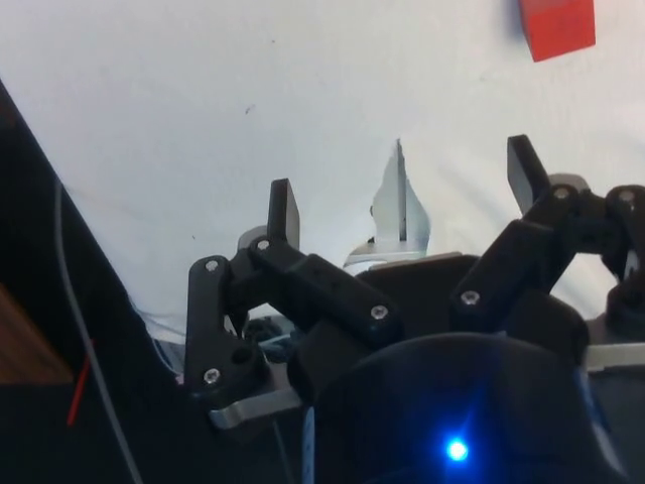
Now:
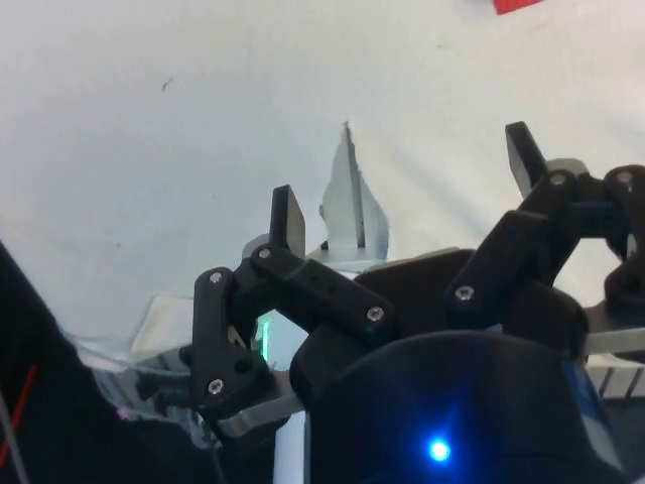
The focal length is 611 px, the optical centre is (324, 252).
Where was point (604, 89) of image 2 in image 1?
[620, 115]
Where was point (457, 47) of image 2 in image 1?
[497, 81]
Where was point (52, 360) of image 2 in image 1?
[112, 332]
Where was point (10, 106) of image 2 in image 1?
[116, 123]
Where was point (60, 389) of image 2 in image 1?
[121, 358]
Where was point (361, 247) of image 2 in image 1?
[402, 241]
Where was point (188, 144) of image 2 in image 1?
[263, 155]
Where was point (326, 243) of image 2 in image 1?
[373, 237]
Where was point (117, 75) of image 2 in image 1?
[209, 99]
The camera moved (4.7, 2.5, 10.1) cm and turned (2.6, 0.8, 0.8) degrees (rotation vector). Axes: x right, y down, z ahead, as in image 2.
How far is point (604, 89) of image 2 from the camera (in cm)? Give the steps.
In image 1: (620, 115)
Lens distortion: small
Corrected for the turn = (620, 115) rotated by (-2.6, -0.8, -0.8) degrees = (605, 141)
Shift in y = 141 − 89 = 52 px
Pixels from centre = 141 − 252 = -111 px
Depth = (focal length × move down − pixels from centre × move ahead) / shift = (611 × 2.5 − (-111) × 10.1) / 52 = (1527.5 − (-1121.1)) / 52 = 2648.6 / 52 = 50.9 cm
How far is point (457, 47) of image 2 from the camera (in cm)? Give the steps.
In image 1: (497, 81)
Lens distortion: small
Corrected for the turn = (497, 81) rotated by (-2.6, -0.8, -0.8) degrees = (484, 109)
Shift in y = 109 − 47 = 62 px
Pixels from centre = 109 − 252 = -143 px
Depth = (focal length × move down − pixels from centre × move ahead) / shift = (611 × 2.5 − (-143) × 10.1) / 62 = (1527.5 − (-1444.3)) / 62 = 2971.8 / 62 = 47.9 cm
